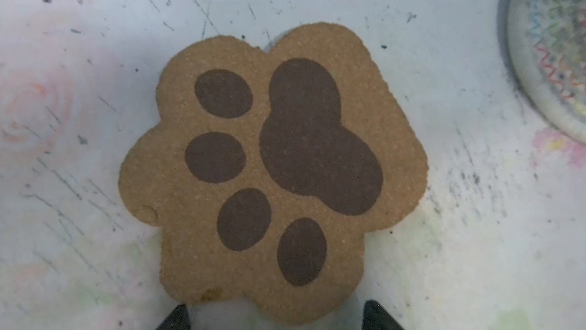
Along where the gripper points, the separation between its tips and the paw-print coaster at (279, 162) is 30 millimeters.
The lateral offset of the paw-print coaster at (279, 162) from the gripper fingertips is 3 millimeters to the right.
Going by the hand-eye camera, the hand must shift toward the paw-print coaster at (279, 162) up.
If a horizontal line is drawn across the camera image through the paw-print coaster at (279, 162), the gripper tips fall below it.
